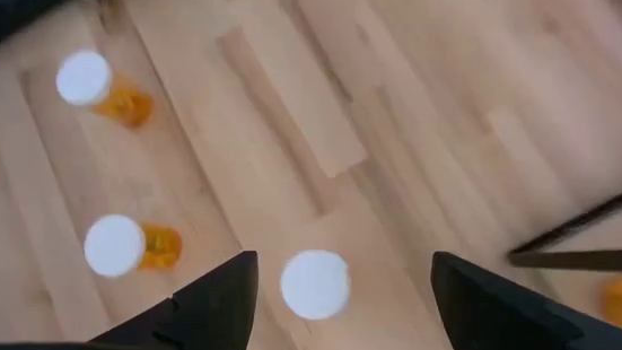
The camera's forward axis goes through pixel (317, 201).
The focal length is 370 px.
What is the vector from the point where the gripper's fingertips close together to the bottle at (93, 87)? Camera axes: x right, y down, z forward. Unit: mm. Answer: (-192, -113, 186)
